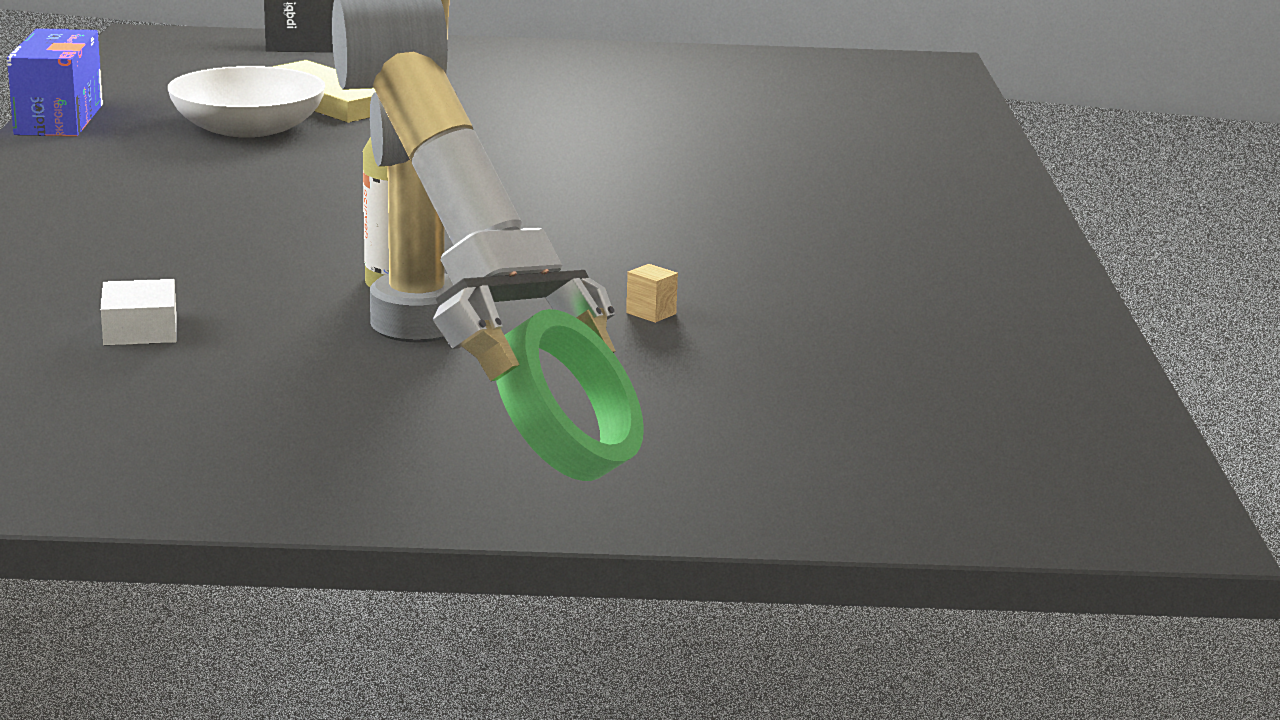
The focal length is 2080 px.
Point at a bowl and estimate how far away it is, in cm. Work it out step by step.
Pixel: (246, 93)
Edges: (173, 102), (319, 102)
Size in the image = 319 - 173 = 146 px
Real size ≈ 13.9 cm
Distance = focal length * real size / size in the image = 2080 * 13.9 / 146 = 198.0 cm
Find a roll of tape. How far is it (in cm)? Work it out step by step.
Pixel: (598, 384)
Edges: (521, 324), (616, 466)
Size in the image = sqrt((616 - 521)^2 + (466 - 324)^2) = 171 px
Real size ≈ 9.4 cm
Distance = focal length * real size / size in the image = 2080 * 9.4 / 171 = 114.3 cm
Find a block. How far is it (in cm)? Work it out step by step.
Pixel: (651, 292)
Edges: (651, 320), (652, 265)
Size in the image = sqrt((652 - 651)^2 + (320 - 265)^2) = 55 px
Real size ≈ 4.3 cm
Distance = focal length * real size / size in the image = 2080 * 4.3 / 55 = 162.6 cm
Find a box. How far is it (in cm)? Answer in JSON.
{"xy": [55, 82], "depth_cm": 199.5}
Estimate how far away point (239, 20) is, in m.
5.59
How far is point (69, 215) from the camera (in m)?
1.80
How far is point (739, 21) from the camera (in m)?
5.28
